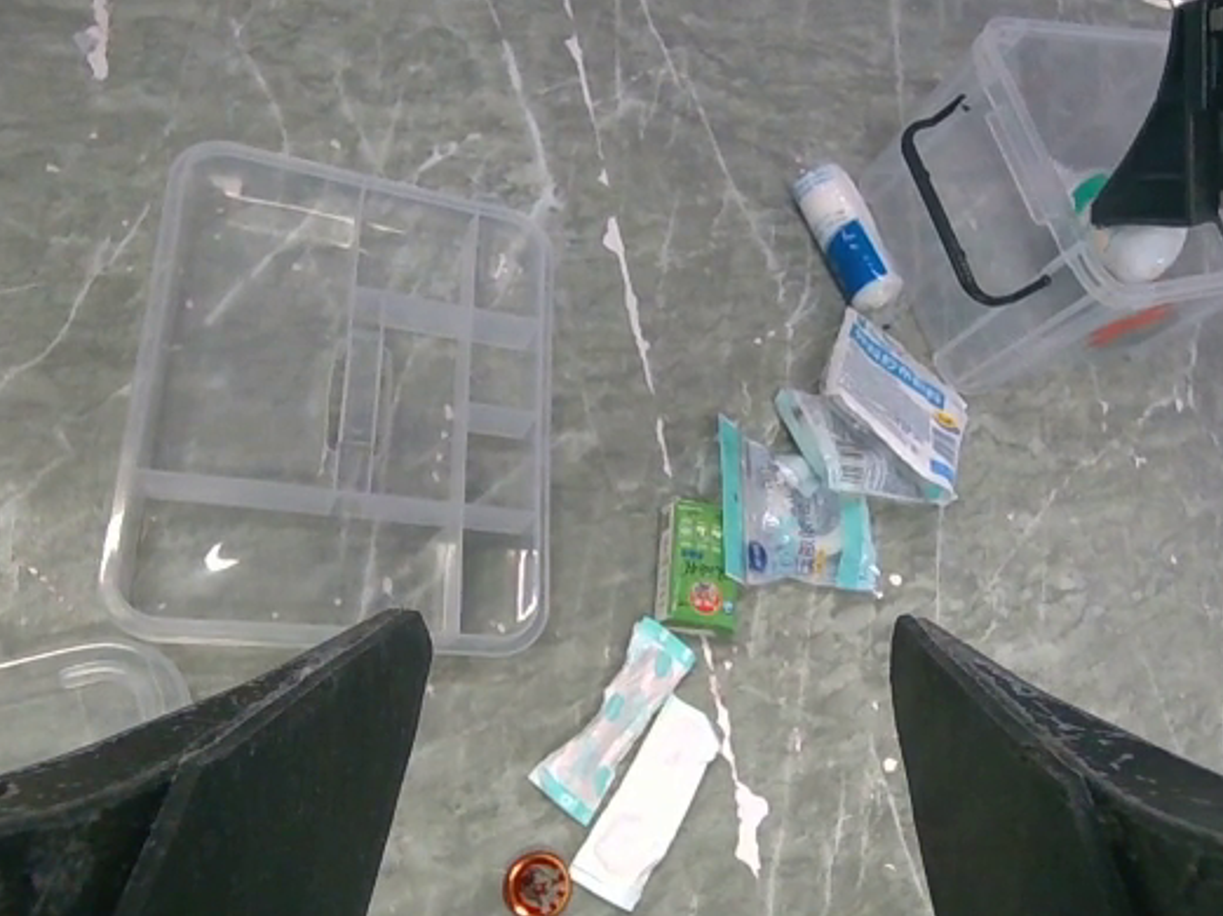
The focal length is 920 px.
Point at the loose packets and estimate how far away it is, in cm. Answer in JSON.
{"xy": [829, 475], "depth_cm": 43.8}
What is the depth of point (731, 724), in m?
0.41
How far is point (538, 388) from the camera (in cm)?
41.9
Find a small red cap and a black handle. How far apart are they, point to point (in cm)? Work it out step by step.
Small red cap: pixel (536, 888), depth ≈ 35.2 cm
Black handle: pixel (940, 210), depth ≈ 47.1 cm
Offset across the image ≈ 35.5 cm
Depth offset = 47.1 - 35.2 = 11.9 cm
Distance = √(offset across the image² + depth offset²) = √(35.5² + 11.9²) = 37.4 cm
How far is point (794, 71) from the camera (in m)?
0.57
